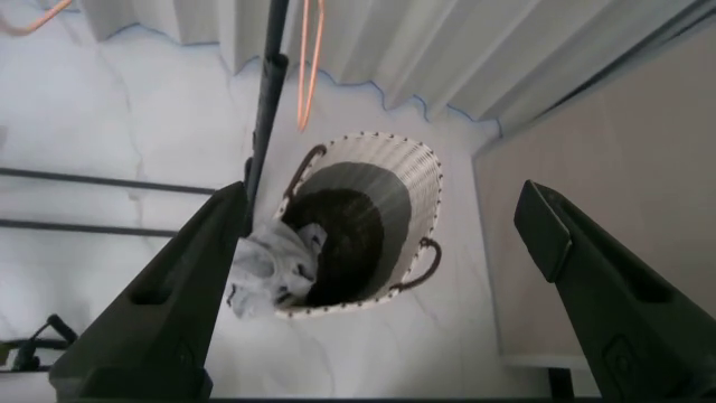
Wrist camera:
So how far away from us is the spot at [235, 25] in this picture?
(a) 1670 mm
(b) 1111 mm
(b)
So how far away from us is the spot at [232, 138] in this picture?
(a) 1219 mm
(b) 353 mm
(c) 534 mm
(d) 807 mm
(a)
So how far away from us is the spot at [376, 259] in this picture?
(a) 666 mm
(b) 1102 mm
(b)
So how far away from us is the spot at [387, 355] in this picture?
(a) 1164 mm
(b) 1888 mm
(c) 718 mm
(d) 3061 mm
(a)
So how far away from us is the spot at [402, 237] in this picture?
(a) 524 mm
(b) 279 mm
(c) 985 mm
(c)
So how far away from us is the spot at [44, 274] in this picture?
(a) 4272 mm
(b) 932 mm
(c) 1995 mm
(b)
